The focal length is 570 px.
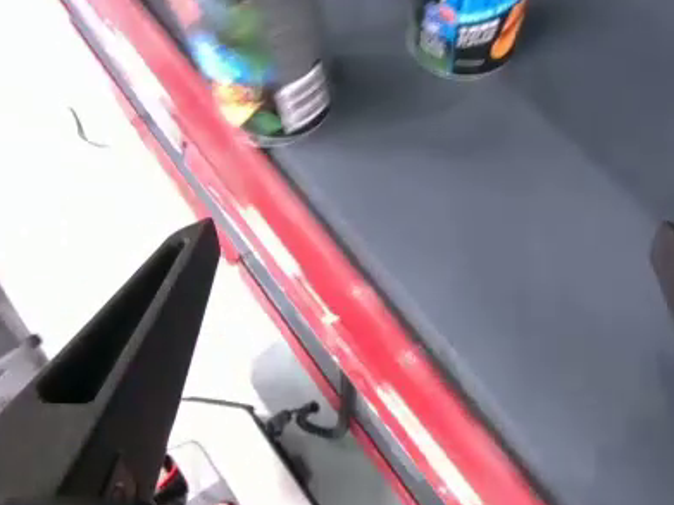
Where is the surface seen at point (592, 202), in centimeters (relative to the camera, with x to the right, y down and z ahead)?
(13.6, -2.7, 29.0)

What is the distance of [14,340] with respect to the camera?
16.99 inches

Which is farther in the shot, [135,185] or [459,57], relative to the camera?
[135,185]

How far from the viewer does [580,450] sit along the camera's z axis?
0.24 m

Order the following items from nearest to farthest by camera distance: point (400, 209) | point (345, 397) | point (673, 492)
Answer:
1. point (673, 492)
2. point (400, 209)
3. point (345, 397)

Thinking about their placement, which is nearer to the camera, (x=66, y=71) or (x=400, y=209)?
(x=400, y=209)

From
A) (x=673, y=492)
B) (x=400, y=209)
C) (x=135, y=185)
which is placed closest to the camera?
(x=673, y=492)

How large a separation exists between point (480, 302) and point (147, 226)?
1234 millimetres

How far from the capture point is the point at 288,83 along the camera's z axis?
0.27 meters

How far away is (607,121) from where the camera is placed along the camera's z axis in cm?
31.1

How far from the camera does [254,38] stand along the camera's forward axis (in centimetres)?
23.8

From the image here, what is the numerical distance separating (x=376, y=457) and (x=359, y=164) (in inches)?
34.03

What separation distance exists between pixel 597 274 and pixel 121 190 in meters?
1.35

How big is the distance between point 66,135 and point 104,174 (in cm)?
17.2

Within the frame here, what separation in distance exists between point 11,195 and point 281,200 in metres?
1.41

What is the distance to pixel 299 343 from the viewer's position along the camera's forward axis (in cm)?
116.0

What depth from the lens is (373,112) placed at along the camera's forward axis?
12.83 inches

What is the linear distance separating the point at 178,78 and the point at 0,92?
150.5 cm

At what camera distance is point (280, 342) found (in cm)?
122.3

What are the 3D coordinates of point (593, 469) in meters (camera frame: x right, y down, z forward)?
(0.112, 0.095, 0.236)

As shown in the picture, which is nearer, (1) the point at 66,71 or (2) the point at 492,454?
(2) the point at 492,454

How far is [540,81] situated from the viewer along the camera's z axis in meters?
0.33

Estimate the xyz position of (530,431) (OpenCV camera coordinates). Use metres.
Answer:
(0.086, 0.081, 0.245)
